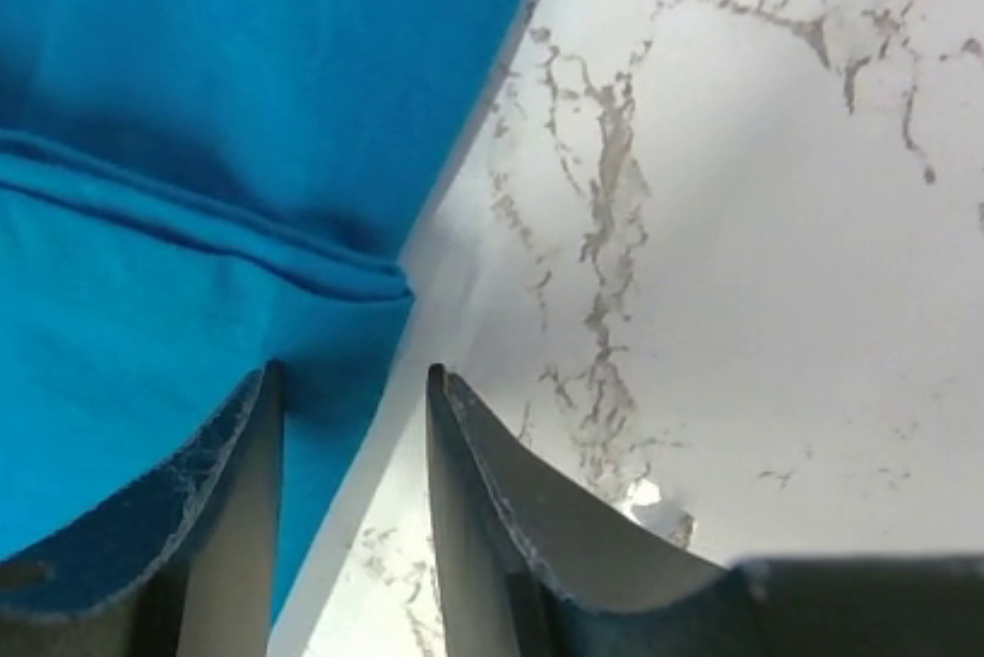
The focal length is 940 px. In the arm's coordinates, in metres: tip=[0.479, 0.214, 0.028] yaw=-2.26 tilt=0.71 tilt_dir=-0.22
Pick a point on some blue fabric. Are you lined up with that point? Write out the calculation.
Blue fabric: pixel (49, 25)
Spot straight below the gripper: (364, 385)
Gap right in the picture: about -0.053 m
Gap up in the picture: about 0.058 m
Picture right, in the arm's axes = (cos(yaw), sin(yaw)) = (cos(-2.26), sin(-2.26)) = (-0.636, -0.772)
Picture up, in the arm's axes = (-sin(yaw), cos(yaw)) = (0.772, -0.636)
Move = gap right * picture right + gap up * picture up = -0.053 * (-0.636, -0.772) + 0.058 * (0.772, -0.636) = (0.078, 0.004) m
New position = tip + move = (0.479, 0.214) + (0.078, 0.004) = (0.557, 0.218) m
Distance to move = sqrt(0.078^2 + 0.004^2) = 0.078 m
Lined up (within 0.02 m)? 0.078 >= 0.02, so no
